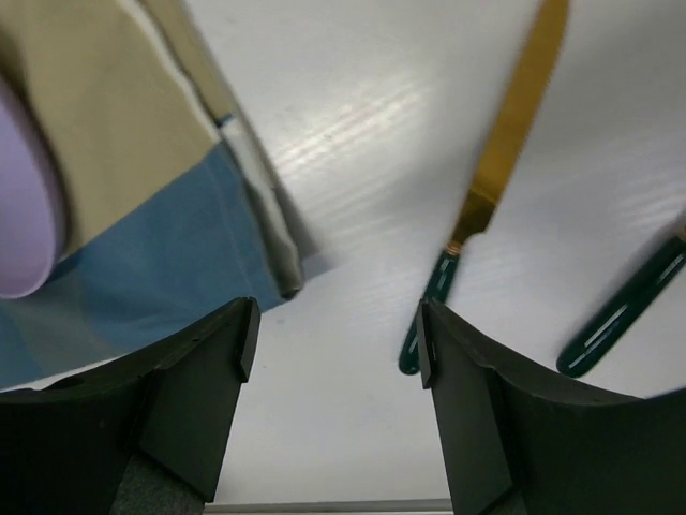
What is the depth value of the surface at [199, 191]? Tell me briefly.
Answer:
Relative to the camera, the surface at [199, 191] sits at a depth of 0.237 metres.
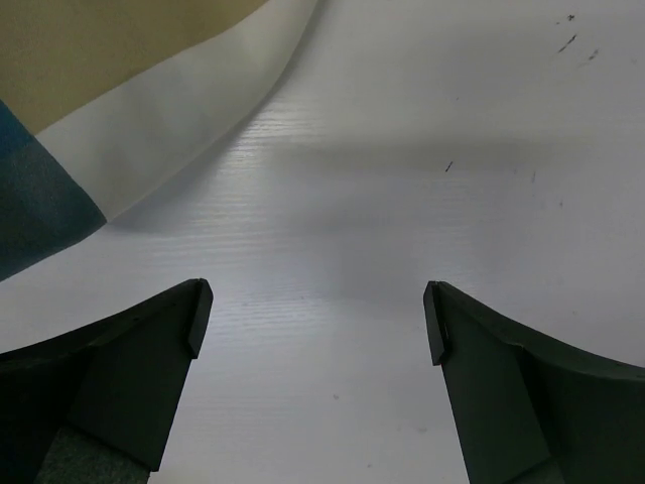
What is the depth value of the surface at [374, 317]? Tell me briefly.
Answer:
Relative to the camera, the surface at [374, 317] sits at a depth of 0.236 metres.
